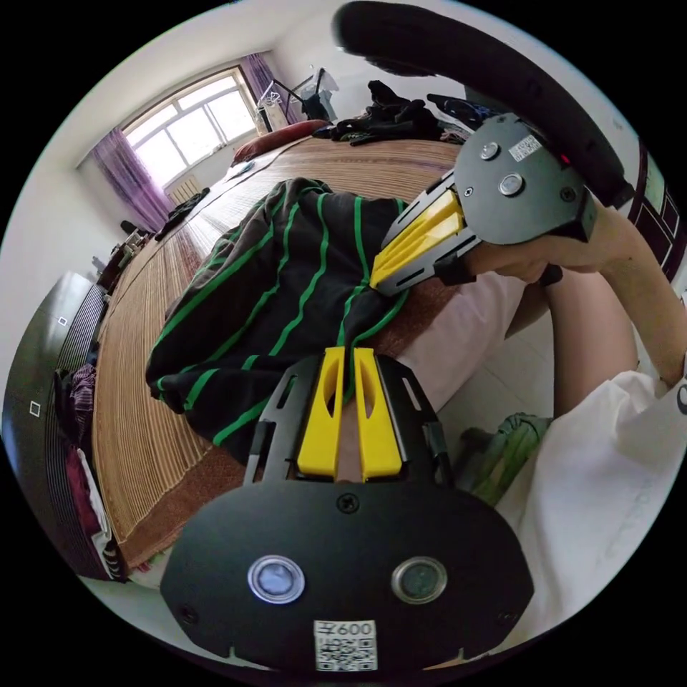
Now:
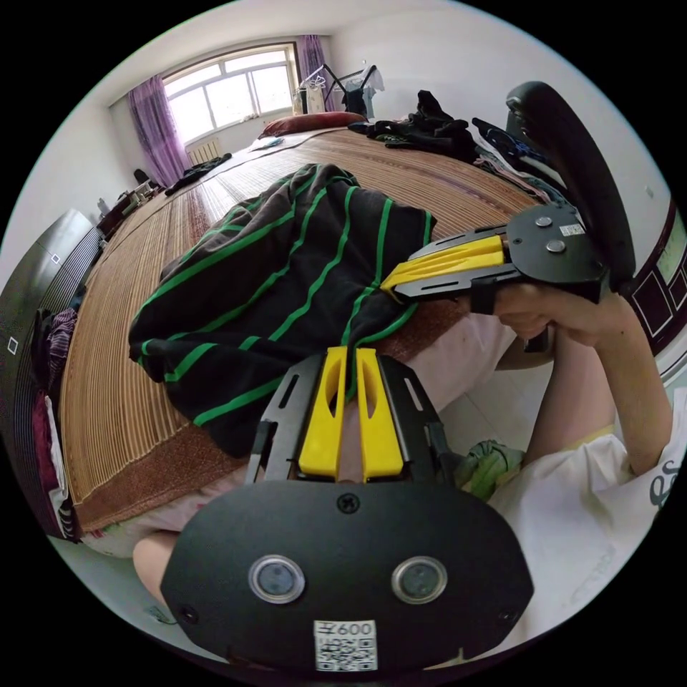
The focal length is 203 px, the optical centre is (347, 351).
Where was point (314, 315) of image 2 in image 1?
[308, 323]
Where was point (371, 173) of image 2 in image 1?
[342, 175]
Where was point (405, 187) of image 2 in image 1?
[377, 181]
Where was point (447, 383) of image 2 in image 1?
[452, 365]
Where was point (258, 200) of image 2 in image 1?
[239, 228]
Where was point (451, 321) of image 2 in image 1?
[444, 300]
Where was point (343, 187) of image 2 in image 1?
[313, 196]
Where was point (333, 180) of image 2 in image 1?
[303, 193]
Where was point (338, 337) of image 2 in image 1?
[334, 339]
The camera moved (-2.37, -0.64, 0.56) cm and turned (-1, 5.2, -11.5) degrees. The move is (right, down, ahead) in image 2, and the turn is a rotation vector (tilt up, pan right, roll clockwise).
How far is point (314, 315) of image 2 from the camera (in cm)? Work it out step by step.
In image 1: (308, 323)
Lens distortion: small
Corrected for the turn = (308, 323) rotated by (1, -5.2, 11.5) degrees = (295, 310)
Parallax in x = 295 − 314 = -19 px
Pixels from centre = 295 − 347 = -52 px
Depth = (focal length × move right − pixels from centre × move ahead) ÷ parallax = (203 × (-2.37) − (-52) × 0.56) ÷ (-19) = (-481.11 − (-29.12)) ÷ (-19) = -451.99 ÷ (-19) = 23.8 cm
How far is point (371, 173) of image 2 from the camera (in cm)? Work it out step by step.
In image 1: (342, 175)
Lens distortion: too large to triangulate
Depth ≈ 46.9 cm
